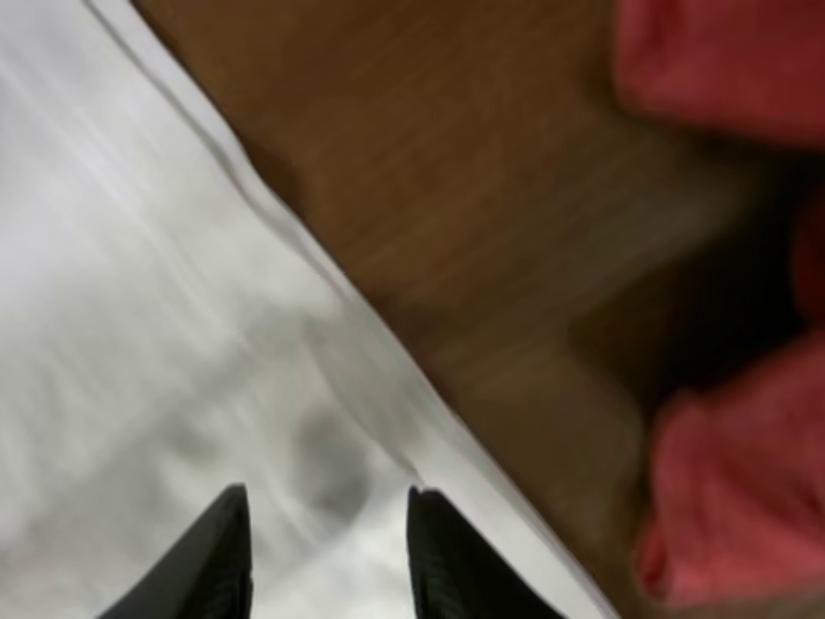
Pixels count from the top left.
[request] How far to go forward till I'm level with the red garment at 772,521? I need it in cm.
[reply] 1.7 centimetres
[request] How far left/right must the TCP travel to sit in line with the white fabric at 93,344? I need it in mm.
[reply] left 60 millimetres
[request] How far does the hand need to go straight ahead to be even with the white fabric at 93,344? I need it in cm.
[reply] 4.7 centimetres
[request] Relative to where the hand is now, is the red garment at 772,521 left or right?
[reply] right
